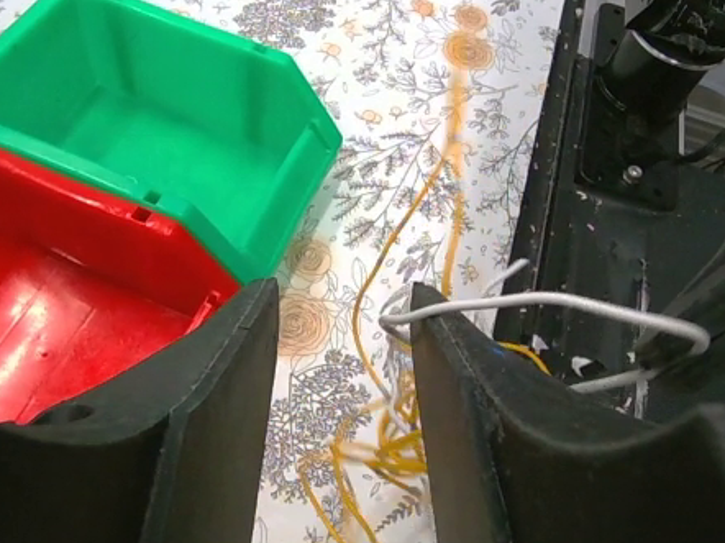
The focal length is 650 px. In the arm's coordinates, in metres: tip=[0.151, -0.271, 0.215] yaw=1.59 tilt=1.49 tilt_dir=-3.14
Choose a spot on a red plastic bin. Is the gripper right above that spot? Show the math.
Red plastic bin: pixel (4, 286)
Where the gripper would land: (291, 488)
Offset right in the picture ≈ -0.159 m
Offset up in the picture ≈ 0.094 m
Picture right, in the arm's axes = (cos(yaw), sin(yaw)) = (cos(1.59), sin(1.59)) = (-0.019, 1.000)
Picture up, in the arm's axes = (-sin(yaw), cos(yaw)) = (-1.000, -0.019)
Move = offset right * picture right + offset up * picture up = -0.159 * (-0.019, 1.000) + 0.094 * (-1.000, -0.019) = (-0.091, -0.161) m
New position = tip + move = (0.151, -0.271) + (-0.091, -0.161) = (0.060, -0.432) m
Length of the move = sqrt((-0.091)^2 + (-0.161)^2) = 0.185 m
Lined up (within 0.02 m)? 0.185 >= 0.02, so no
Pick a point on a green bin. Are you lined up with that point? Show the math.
Green bin: pixel (174, 114)
Where the gripper would land: (291, 488)
Offset right in the picture ≈ -0.089 m
Offset up in the picture ≈ 0.222 m
Picture right, in the arm's axes = (cos(yaw), sin(yaw)) = (cos(1.59), sin(1.59)) = (-0.019, 1.000)
Picture up, in the arm's axes = (-sin(yaw), cos(yaw)) = (-1.000, -0.019)
Move = offset right * picture right + offset up * picture up = -0.089 * (-0.019, 1.000) + 0.222 * (-1.000, -0.019) = (-0.220, -0.093) m
New position = tip + move = (0.151, -0.271) + (-0.220, -0.093) = (-0.069, -0.364) m
Length of the move = sqrt((-0.220)^2 + (-0.093)^2) = 0.239 m
Lined up (within 0.02 m)? 0.239 >= 0.02, so no
